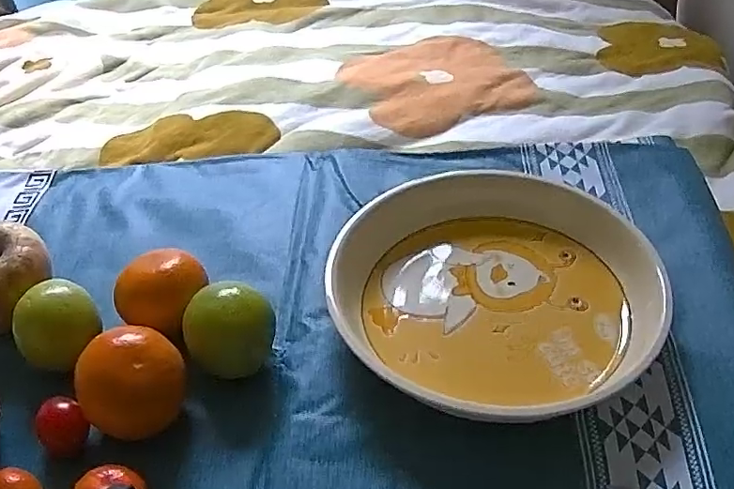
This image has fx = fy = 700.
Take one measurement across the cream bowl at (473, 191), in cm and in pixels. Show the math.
Physical size ≈ 20.0 cm
Edge pixels: (326, 296), (671, 296)
Size in the image = 671 - 326 = 345 px
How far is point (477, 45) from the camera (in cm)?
106.8
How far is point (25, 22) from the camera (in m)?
1.23
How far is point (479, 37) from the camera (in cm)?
108.5
